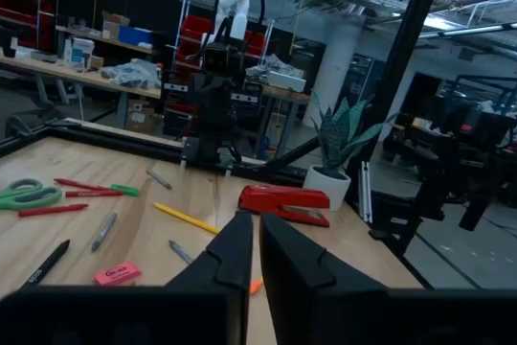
**Question:** In a list sorted by increasing x-coordinate, would an object exactly at the image centre come after or before the pink eraser?
**Answer:** after

**Question:** If this photo were printed on thin paper and viewed from the front, which side would the pink eraser be on, right or left?
**Answer:** left

